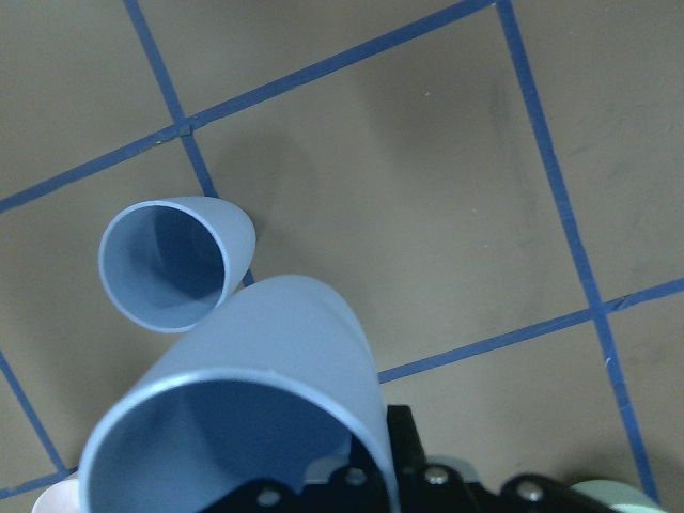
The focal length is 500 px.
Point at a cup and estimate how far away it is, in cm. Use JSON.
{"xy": [176, 255], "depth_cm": 36.1}
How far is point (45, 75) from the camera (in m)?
0.371
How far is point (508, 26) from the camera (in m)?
0.334
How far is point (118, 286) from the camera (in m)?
0.296
